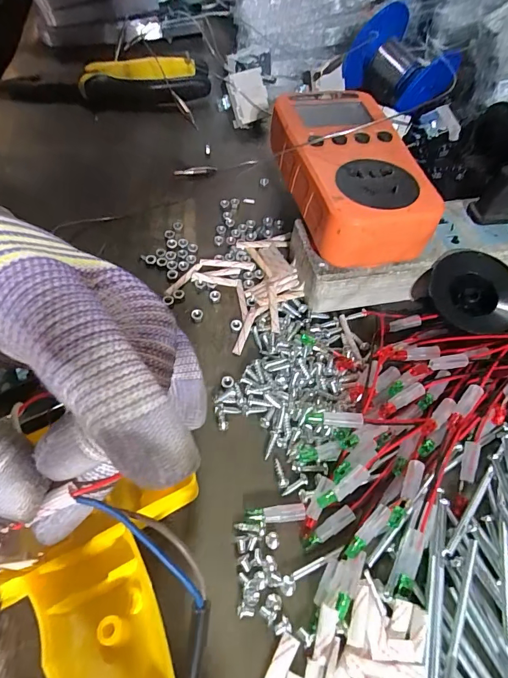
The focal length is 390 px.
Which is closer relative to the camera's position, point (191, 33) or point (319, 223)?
point (319, 223)

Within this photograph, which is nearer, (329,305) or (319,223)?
(319,223)

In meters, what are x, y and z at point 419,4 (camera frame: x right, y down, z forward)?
(0.148, -0.299, 0.350)

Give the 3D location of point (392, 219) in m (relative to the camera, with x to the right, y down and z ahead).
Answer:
(0.066, -0.057, 0.185)

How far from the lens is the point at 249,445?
197 millimetres

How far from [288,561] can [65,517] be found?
9.9cm

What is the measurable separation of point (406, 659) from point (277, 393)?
0.12 m

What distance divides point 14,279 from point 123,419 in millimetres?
42

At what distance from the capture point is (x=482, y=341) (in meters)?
0.21

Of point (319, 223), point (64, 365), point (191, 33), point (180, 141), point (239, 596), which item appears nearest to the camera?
point (64, 365)

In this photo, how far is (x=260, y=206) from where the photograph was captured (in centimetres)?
28.8

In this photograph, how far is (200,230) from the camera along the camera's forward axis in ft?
0.89

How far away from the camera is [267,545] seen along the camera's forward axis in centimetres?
17.3

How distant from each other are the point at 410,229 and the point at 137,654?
0.676ft

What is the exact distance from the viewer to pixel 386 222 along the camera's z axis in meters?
0.18

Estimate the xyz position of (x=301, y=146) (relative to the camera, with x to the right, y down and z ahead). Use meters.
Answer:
(0.026, -0.105, 0.214)

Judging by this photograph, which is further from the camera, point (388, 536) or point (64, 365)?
point (388, 536)

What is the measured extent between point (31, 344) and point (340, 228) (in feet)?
0.48

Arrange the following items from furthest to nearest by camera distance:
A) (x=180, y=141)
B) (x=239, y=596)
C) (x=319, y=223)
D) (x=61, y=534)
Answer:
(x=180, y=141)
(x=319, y=223)
(x=239, y=596)
(x=61, y=534)

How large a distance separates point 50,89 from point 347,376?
13.05 inches

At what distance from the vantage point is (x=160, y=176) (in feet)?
1.07

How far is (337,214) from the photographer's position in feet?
0.61

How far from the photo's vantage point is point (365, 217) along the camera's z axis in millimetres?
185
